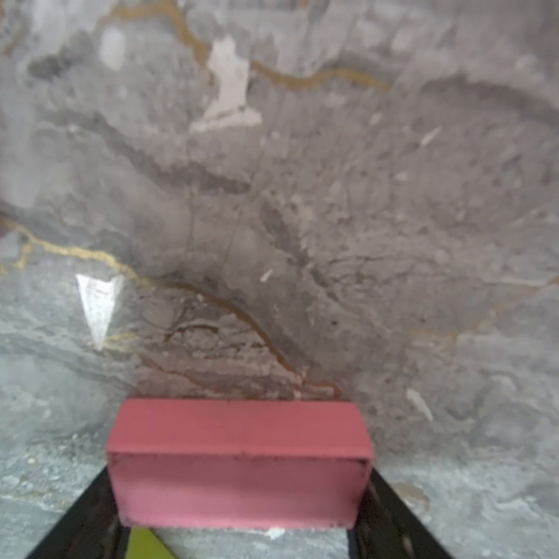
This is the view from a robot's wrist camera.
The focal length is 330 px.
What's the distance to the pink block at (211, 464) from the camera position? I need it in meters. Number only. 0.072
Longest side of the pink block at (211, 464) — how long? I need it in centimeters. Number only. 5.9
